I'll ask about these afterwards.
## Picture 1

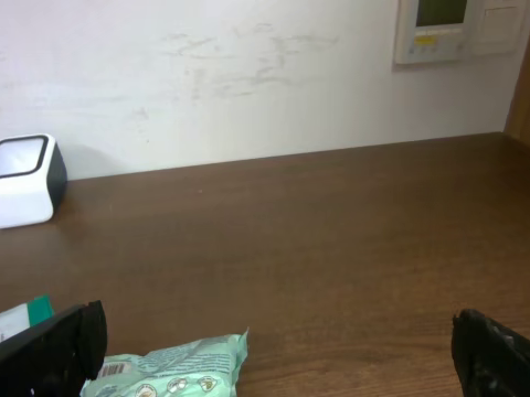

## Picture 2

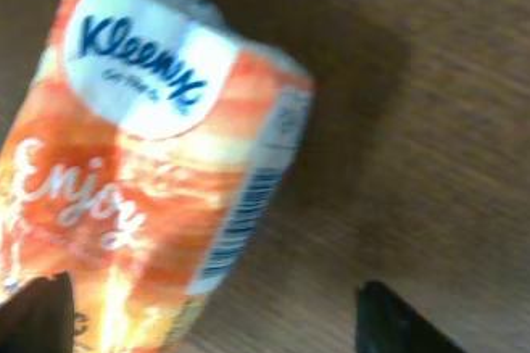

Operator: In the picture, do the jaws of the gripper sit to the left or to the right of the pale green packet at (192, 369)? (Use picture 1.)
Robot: right
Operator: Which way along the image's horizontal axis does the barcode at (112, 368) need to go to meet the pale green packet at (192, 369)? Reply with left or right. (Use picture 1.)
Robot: right
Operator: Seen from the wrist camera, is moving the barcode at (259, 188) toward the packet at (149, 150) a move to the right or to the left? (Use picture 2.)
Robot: left
